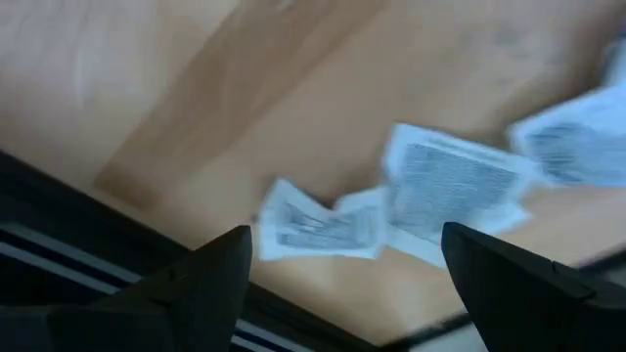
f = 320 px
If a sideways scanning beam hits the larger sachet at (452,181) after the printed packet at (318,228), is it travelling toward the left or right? right
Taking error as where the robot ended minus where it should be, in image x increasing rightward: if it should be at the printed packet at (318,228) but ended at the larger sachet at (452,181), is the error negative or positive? positive
